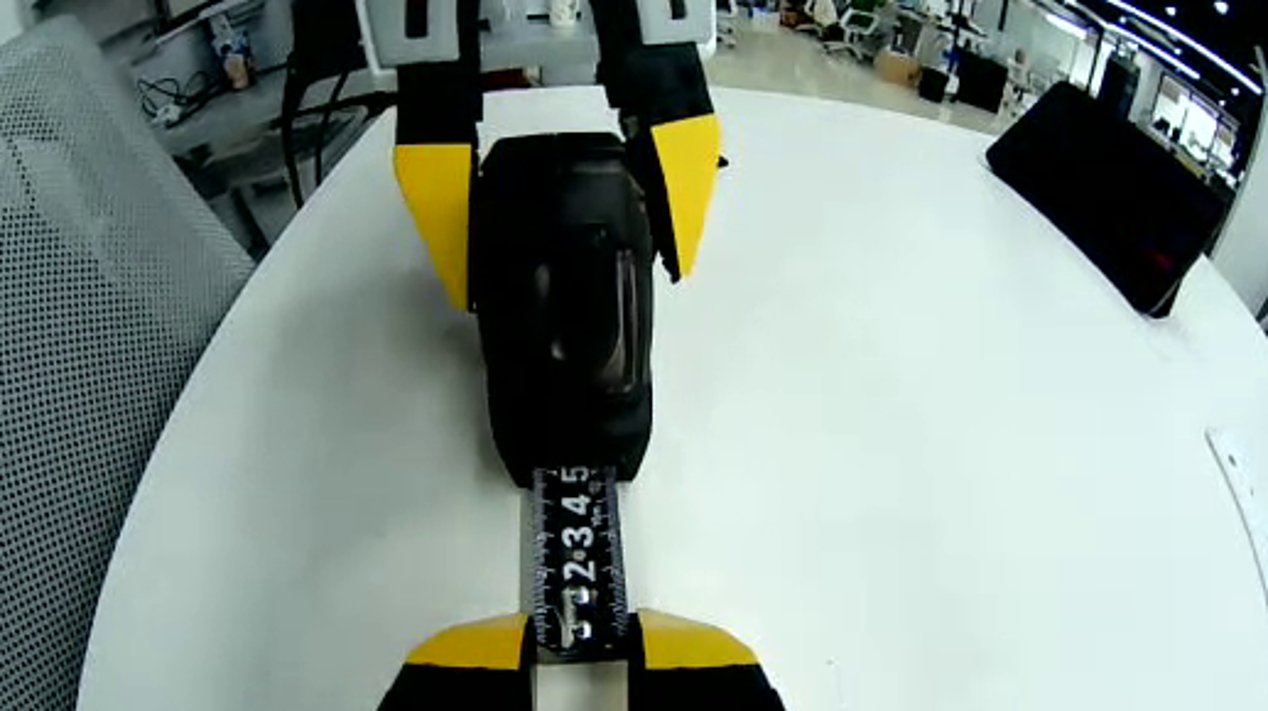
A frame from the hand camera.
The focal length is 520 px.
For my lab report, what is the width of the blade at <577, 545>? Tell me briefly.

The blade at <577, 545>: about 2.2cm.

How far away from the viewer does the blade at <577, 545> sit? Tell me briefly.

The blade at <577, 545> sits about 12.9cm away.

